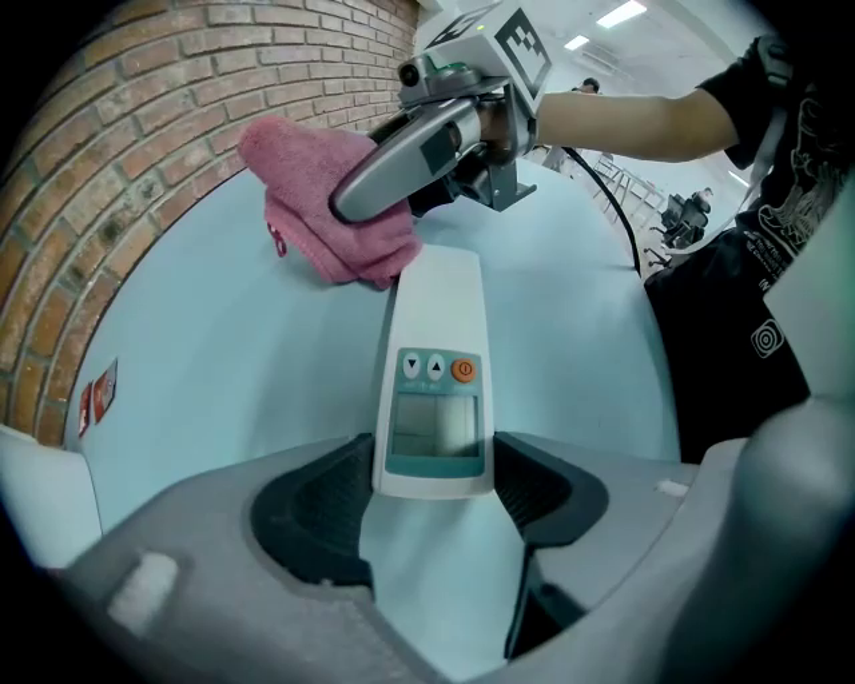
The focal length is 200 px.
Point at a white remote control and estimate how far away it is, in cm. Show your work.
Position in the image: (434, 350)
Endpoints: (384, 371), (489, 371)
Size in pixels = 489 - 384 = 105 px
Actual size ≈ 5.3 cm
Distance from the camera = focal length · actual size / size in pixels = 200 · 5.3 / 105 = 10.1 cm
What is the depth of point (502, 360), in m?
0.12
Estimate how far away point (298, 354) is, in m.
0.11
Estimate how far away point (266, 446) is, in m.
0.08
